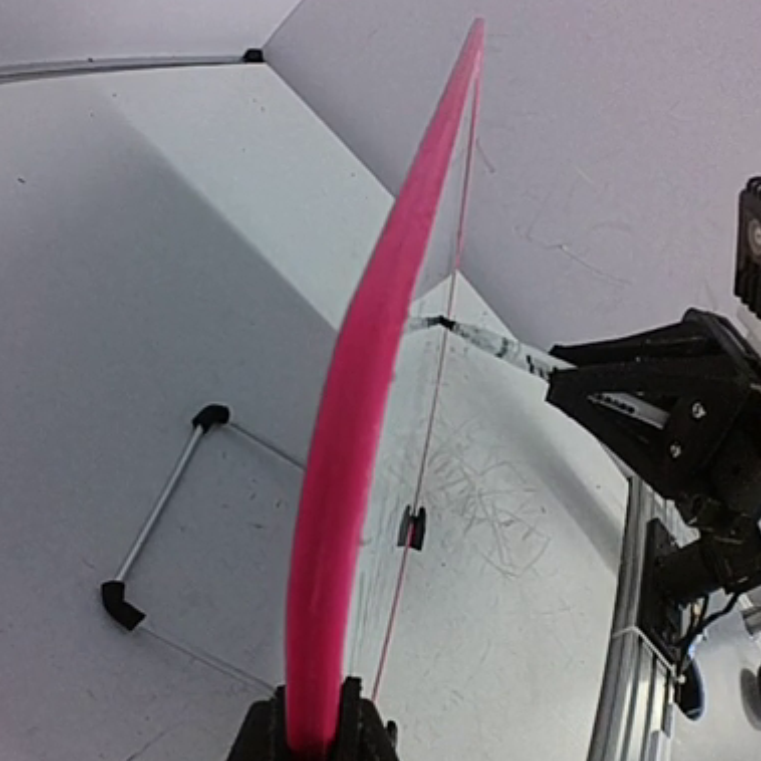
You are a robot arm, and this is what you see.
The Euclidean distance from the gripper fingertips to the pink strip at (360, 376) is 5.7 centimeters.
